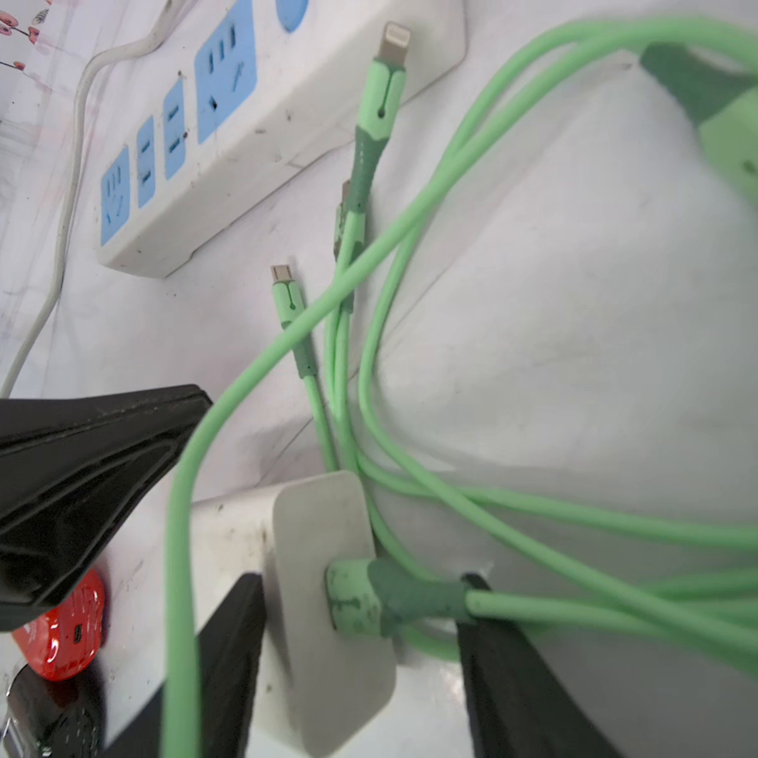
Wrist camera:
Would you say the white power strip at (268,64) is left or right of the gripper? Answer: left
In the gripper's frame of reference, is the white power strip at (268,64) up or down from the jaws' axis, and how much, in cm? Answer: up 10.5cm
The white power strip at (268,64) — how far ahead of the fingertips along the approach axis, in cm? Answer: 8.2cm
